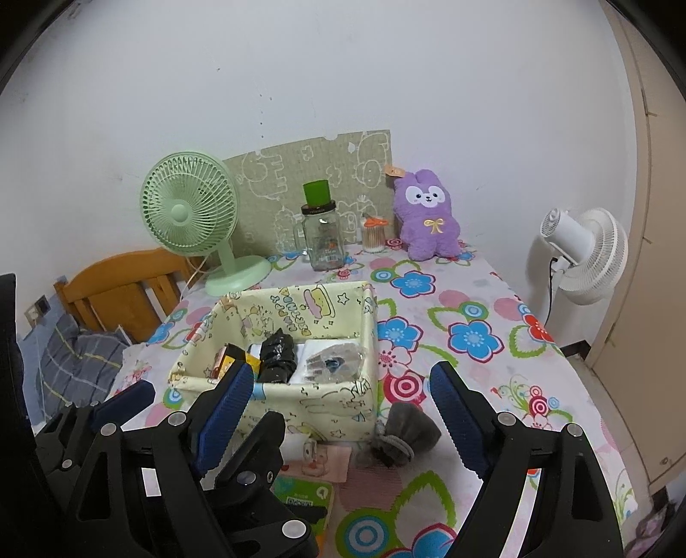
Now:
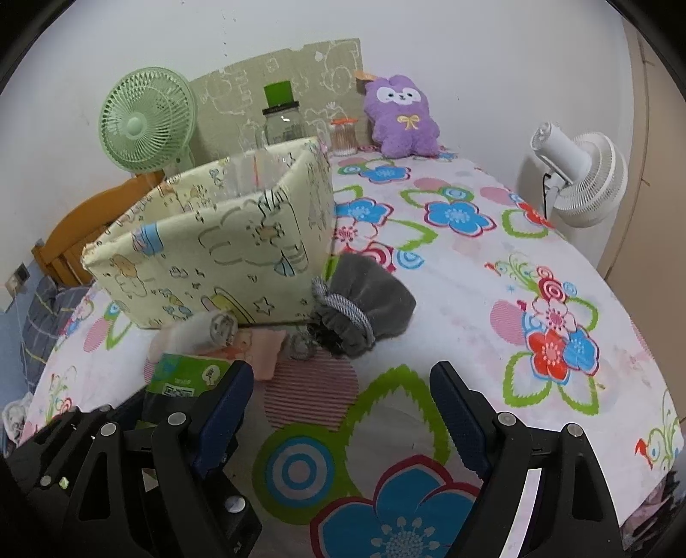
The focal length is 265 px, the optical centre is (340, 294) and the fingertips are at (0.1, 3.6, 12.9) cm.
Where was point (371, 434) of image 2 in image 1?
[410, 512]
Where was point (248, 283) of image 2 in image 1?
[330, 423]
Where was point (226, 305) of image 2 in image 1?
[308, 431]
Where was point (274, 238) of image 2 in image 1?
[357, 406]
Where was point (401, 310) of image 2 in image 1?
[432, 440]
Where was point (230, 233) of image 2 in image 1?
[326, 402]
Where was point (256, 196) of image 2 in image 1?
[349, 385]
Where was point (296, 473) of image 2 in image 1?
[364, 537]
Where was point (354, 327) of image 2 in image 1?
[404, 455]
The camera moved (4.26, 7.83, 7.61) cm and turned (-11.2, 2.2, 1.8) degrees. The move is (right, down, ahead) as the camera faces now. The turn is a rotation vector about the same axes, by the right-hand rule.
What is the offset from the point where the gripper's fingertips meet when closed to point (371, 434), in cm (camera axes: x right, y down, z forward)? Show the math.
Match in image 1: (410, 512)
Lens distortion: too large to triangulate
Depth by eye ≈ 12.3 cm
Right of the camera ≈ 1.6 cm
Down from the camera ≈ 7.3 cm
Offset = (right, down, depth) − fingertips = (1.6, 7.3, 12.3) − (0.1, 3.6, 12.9) = (1.5, 3.7, -0.6) cm
Between the fingers? no
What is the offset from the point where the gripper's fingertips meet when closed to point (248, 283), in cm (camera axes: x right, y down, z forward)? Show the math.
Match in image 1: (330, 423)
Lens distortion: too large to triangulate
Depth by eye ≈ 15.8 cm
Right of the camera ≈ -5.8 cm
Down from the camera ≈ -0.7 cm
Offset = (right, down, depth) − fingertips = (-5.8, -0.7, 15.8) − (0.1, 3.6, 12.9) = (-5.9, -4.3, 2.9) cm
Between the fingers? no
